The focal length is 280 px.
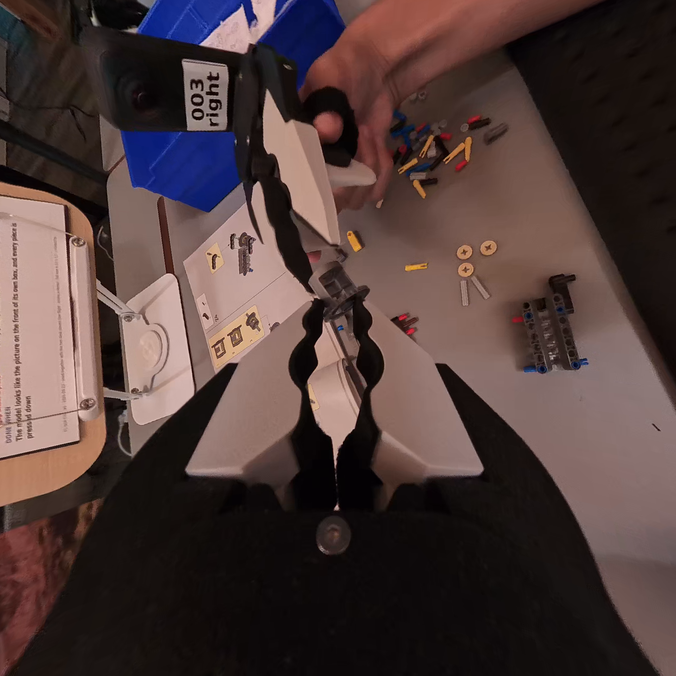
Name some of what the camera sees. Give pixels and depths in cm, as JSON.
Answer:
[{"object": "open instruction booklet", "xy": [234, 292], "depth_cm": 39.2}, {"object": "small grey gear assembly", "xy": [338, 289], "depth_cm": 14.0}]

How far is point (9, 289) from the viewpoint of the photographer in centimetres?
29.5

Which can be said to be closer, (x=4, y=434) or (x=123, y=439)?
(x=4, y=434)

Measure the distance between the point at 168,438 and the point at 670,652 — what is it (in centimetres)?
33.5

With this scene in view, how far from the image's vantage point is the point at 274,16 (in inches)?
14.35

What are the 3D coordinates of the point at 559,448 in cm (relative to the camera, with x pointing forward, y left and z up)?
(21.9, -17.1, -8.5)

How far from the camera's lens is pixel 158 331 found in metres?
0.46

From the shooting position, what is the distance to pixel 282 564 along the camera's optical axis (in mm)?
46

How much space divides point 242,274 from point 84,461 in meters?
0.27

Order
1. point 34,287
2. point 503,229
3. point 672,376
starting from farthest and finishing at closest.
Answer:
point 34,287 → point 503,229 → point 672,376

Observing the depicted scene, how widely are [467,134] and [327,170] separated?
202mm

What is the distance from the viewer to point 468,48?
0.700 ft

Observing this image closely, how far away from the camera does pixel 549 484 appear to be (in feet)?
0.20

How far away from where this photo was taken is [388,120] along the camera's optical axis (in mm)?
229

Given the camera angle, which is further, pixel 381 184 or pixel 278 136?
pixel 381 184

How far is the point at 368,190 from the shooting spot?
22.2 cm

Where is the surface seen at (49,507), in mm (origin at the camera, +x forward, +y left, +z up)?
(2065, 2098, -1234)

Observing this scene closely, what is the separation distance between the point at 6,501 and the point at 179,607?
1.199 feet
